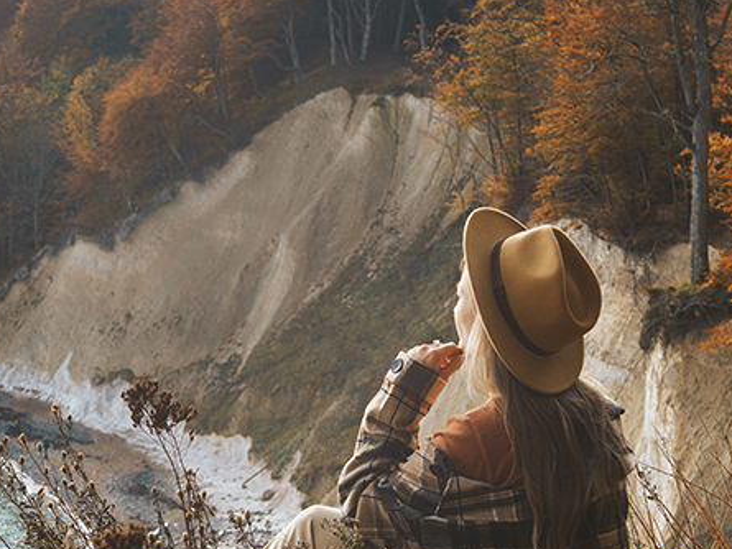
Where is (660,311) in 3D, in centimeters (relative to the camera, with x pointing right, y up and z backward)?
(532, -71, -1908)

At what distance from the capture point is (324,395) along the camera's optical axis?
31063 mm

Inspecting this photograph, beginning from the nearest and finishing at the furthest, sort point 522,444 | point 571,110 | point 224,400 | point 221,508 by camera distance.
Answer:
point 522,444
point 571,110
point 221,508
point 224,400

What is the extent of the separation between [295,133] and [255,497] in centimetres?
1497

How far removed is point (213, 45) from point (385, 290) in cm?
1468

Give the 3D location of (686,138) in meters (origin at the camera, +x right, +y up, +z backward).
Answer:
(6.83, 2.89, -22.83)

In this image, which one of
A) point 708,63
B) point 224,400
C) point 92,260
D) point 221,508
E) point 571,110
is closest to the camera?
point 708,63

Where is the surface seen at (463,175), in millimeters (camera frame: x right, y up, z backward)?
(3007, 3144, -33010)

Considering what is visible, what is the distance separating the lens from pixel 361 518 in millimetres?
3141

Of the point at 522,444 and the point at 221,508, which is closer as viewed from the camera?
the point at 522,444

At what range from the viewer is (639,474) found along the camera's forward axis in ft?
12.0

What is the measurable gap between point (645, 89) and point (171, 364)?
66.2ft

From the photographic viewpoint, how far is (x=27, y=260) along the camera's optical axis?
44292mm

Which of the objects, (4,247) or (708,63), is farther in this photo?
(4,247)

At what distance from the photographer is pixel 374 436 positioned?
128 inches

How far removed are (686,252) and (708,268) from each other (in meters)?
1.36

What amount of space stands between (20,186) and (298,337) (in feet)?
68.0

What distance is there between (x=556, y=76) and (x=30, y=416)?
23054mm

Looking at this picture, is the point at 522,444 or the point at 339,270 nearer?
the point at 522,444

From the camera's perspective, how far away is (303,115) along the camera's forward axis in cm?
3856

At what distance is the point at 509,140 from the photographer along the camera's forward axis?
3013 centimetres

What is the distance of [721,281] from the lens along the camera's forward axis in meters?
18.8

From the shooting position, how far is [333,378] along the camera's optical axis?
31.3 m
